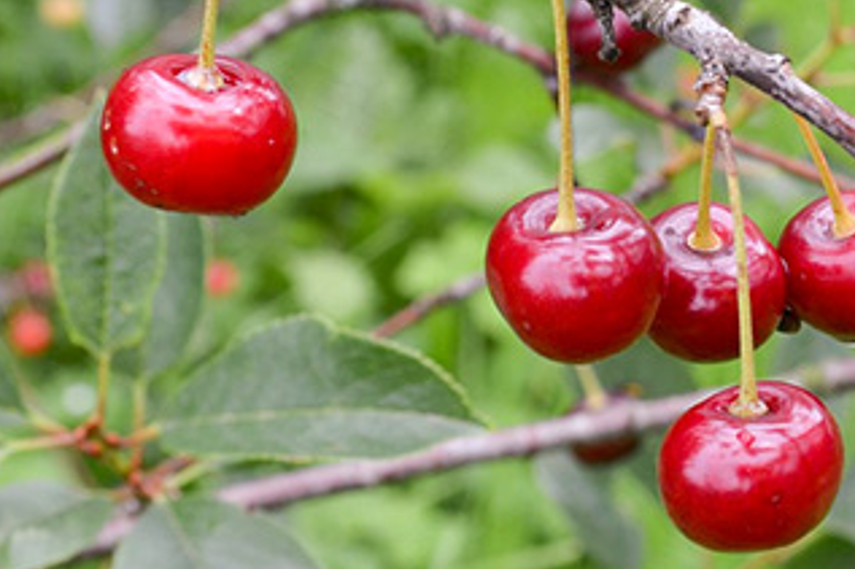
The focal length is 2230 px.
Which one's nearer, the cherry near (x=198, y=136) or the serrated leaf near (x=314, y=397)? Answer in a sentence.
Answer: The cherry is closer to the camera.
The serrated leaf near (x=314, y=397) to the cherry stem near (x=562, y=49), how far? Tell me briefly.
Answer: ~8.3 cm
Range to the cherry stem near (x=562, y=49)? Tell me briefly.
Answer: Estimated at 24.5 cm.
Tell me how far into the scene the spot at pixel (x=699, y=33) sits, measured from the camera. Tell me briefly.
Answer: 23.5 cm from the camera.
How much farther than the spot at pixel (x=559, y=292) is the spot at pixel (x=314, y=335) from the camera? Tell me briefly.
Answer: Approximately 6.2 cm.
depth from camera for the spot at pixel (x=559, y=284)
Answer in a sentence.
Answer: The spot at pixel (x=559, y=284) sits about 24.5 cm away.
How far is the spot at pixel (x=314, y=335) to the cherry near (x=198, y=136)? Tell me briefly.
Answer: Estimated: 6.6 cm.
